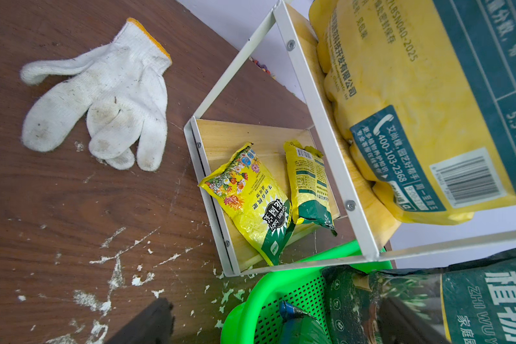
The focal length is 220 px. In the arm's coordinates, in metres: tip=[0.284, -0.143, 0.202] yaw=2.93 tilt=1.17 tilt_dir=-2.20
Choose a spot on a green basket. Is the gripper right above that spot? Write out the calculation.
Green basket: pixel (251, 330)
Going straight down, the gripper lands at: (138, 315)
Error right in the picture ≈ 0.063 m
Error up in the picture ≈ -0.010 m
Picture right, in the arm's axes = (cos(yaw), sin(yaw)) = (cos(2.93), sin(2.93)) = (-0.978, 0.210)
Picture up, in the arm's axes = (-sin(yaw), cos(yaw)) = (-0.210, -0.978)
Move = error right × picture right + error up × picture up = 0.063 × (-0.978, 0.210) + (-0.010) × (-0.210, -0.978) = (-0.060, 0.023) m
New position = tip + move = (0.284, -0.143) + (-0.060, 0.023) = (0.224, -0.120) m
Distance to move = √((-0.060)² + 0.023²) = 0.064 m
Lined up (within 0.02 m)? 0.064 ≥ 0.02, so no
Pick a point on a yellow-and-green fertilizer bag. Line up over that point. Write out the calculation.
Yellow-and-green fertilizer bag: pixel (253, 200)
Going straight down, the gripper lands at: (138, 315)
Error right in the picture ≈ 0.087 m
Error up in the picture ≈ 0.124 m
Picture right, in the arm's axes = (cos(yaw), sin(yaw)) = (cos(2.93), sin(2.93)) = (-0.978, 0.210)
Picture up, in the arm's axes = (-sin(yaw), cos(yaw)) = (-0.210, -0.978)
Move = error right × picture right + error up × picture up = 0.087 × (-0.978, 0.210) + 0.124 × (-0.210, -0.978) = (-0.111, -0.103) m
New position = tip + move = (0.284, -0.143) + (-0.111, -0.103) = (0.173, -0.246) m
Distance to move = √((-0.111)² + (-0.103)²) = 0.151 m
Lined up to begin with (within 0.02 m)? 0.151 ≥ 0.02, so no
